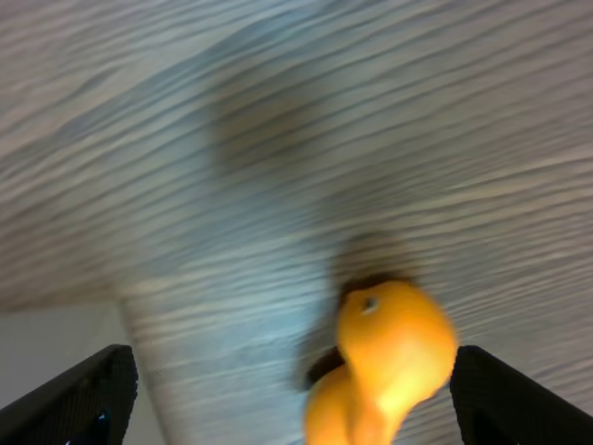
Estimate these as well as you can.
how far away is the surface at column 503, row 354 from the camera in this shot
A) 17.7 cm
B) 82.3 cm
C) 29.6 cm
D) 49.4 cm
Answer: C
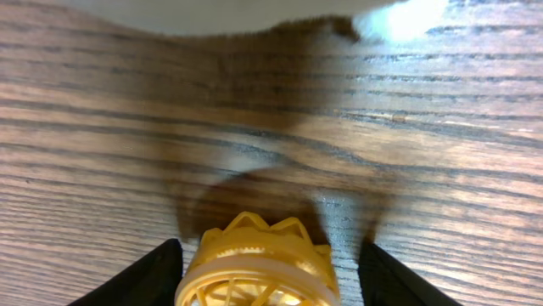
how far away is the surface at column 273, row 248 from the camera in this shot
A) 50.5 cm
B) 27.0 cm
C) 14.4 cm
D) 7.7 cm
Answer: D
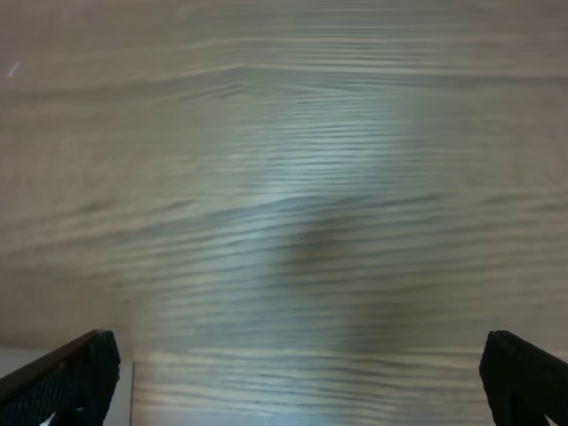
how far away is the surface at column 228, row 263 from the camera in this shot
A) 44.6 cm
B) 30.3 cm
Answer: B
